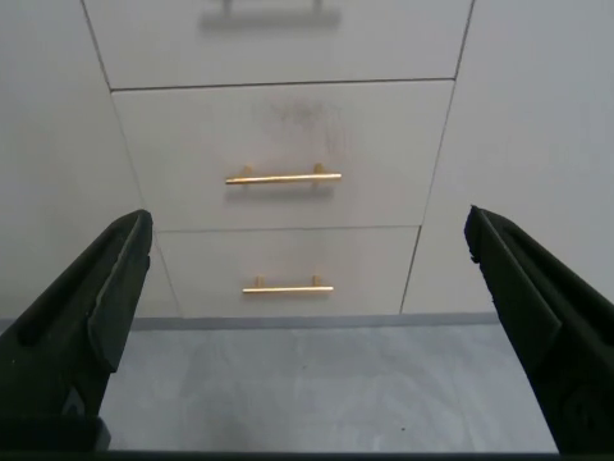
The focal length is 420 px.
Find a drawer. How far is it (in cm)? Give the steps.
Position in the image: (193, 42)
Edges: (97, 44), (461, 44)
Span in pixels = 461 - 97 = 364 px
Real span ≈ 39.0 cm
Distance from the camera = focal length × real span / span in pixels = 420 × 39.0 / 364 = 45.0 cm
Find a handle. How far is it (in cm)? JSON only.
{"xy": [321, 177], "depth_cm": 55.0}
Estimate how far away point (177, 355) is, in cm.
82.3
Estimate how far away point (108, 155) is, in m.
0.536
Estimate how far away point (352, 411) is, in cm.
74.0
